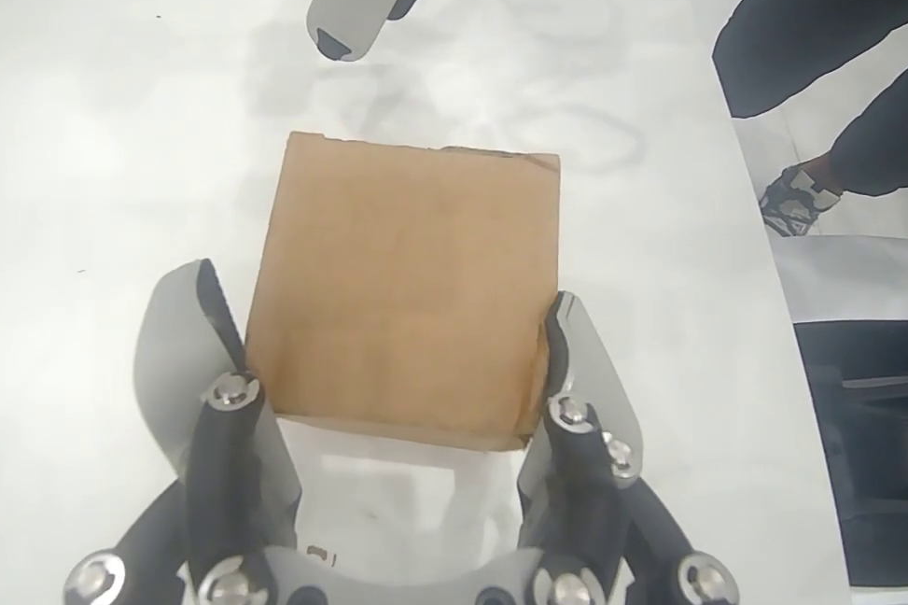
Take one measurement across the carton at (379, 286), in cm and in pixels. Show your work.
Actual size ~ 7.9 cm
Edges: (259, 272), (548, 306)
Size in the image = sqrt((548 - 259)**2 + (306 - 272)**2) = 291 px
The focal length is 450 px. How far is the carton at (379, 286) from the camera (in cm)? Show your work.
Depth = focal length * actual size / size in the image = 450 * 7.9 / 291 = 12.2 cm
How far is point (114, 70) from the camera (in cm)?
25.6
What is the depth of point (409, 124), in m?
0.239
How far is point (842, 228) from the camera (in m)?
0.984
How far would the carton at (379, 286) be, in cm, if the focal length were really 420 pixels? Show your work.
Depth = focal length * actual size / size in the image = 420 * 7.9 / 291 = 11.4 cm
